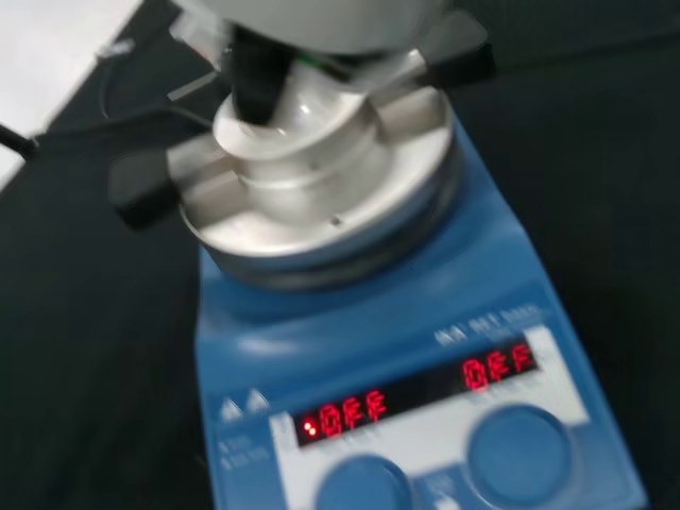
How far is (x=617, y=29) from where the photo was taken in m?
0.459

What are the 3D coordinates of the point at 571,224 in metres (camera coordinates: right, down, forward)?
(0.125, -0.017, 0.356)

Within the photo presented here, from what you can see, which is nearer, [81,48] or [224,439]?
[224,439]

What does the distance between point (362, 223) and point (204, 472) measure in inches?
6.04

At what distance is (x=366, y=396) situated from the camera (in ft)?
0.889

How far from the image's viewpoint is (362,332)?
0.936 ft

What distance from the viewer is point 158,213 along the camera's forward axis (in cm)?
31.4

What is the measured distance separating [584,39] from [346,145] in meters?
0.262

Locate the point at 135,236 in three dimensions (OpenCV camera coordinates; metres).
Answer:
(-0.155, -0.015, 0.486)

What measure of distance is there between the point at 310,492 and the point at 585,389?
11.4 cm

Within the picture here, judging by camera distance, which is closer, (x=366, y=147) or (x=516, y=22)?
(x=366, y=147)

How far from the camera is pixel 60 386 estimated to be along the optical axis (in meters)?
0.405

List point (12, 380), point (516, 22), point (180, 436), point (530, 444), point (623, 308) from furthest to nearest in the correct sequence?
point (516, 22)
point (12, 380)
point (180, 436)
point (623, 308)
point (530, 444)

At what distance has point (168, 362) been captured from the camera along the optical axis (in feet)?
1.271

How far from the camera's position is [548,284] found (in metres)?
0.272

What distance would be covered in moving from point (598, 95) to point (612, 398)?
0.716ft

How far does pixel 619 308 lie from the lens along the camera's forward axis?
0.313 meters

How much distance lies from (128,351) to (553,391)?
0.866 feet

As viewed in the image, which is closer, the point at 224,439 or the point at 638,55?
the point at 224,439

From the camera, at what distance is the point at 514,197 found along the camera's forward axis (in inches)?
15.11

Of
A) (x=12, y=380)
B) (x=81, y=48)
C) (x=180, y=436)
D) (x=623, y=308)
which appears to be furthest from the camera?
(x=81, y=48)

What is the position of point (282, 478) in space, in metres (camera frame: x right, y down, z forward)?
(-0.025, 0.090, 0.264)

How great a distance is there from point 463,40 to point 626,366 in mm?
165
